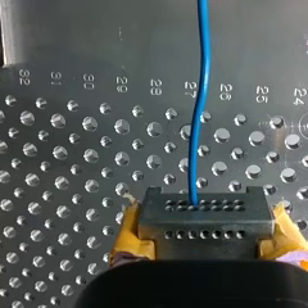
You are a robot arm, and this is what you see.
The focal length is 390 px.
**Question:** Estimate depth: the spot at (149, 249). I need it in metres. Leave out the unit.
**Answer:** 0.117

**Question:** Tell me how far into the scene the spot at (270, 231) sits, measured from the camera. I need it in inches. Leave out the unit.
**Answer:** 4.5

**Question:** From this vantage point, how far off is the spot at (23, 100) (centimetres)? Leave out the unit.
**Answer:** 24.6

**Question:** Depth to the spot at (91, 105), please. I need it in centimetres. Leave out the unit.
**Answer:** 23.5

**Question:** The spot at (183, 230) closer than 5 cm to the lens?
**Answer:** nope

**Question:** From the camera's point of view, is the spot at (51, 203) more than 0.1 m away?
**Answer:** yep

